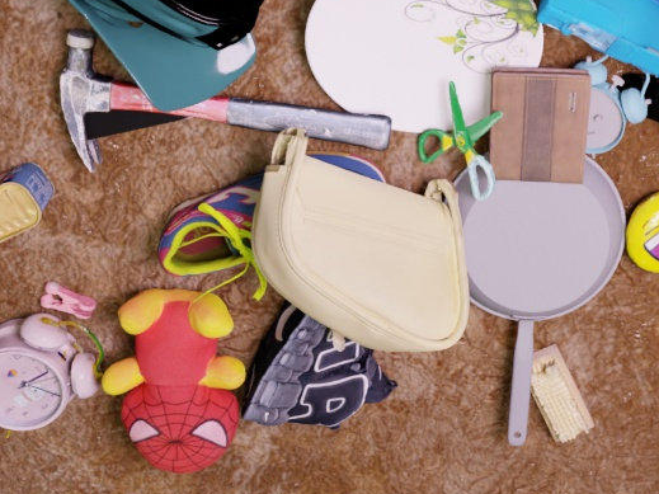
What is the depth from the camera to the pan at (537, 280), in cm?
125.0
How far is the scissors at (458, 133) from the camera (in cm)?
116.6
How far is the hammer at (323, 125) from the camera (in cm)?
116.4
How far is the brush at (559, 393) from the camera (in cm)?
132.5
